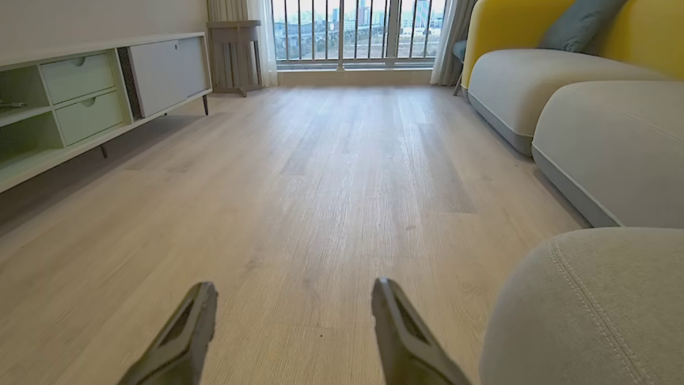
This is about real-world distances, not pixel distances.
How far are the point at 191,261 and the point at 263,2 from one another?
3400 mm

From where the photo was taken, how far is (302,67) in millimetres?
4241

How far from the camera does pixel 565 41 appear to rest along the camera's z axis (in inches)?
97.23

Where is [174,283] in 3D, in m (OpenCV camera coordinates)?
(-0.427, 0.234, 0.945)

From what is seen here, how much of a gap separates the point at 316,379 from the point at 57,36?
77.49 inches

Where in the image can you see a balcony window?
[355,7]

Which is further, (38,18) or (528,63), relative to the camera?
(528,63)

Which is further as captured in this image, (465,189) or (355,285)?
(465,189)

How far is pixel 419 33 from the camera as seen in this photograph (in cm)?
425.1

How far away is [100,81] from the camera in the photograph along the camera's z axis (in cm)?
158.3

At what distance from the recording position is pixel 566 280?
17.17 inches

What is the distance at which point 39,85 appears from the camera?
1281mm

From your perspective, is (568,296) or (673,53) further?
(673,53)

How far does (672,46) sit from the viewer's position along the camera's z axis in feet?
6.082

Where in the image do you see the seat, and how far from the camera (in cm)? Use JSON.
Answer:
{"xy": [647, 371], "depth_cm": 30.7}

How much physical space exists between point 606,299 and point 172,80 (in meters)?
2.300

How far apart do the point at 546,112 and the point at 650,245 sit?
129.4 centimetres

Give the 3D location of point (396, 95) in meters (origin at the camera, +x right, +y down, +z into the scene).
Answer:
(0.432, -0.785, 3.407)

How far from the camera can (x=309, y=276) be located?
1003 mm
